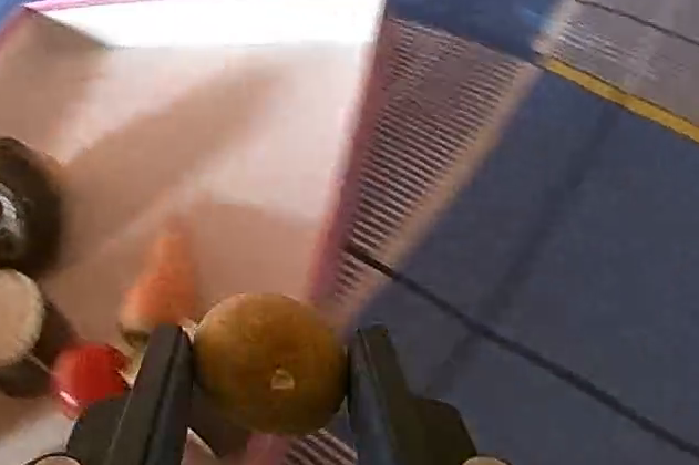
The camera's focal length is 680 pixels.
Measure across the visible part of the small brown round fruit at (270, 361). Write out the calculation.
Physical span ≈ 2.5 cm
Edge pixels: (270, 293), (270, 434)
Apparent span = 434 - 293 = 141 px
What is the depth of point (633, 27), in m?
0.254
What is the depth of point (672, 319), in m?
0.175
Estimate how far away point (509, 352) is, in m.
0.184
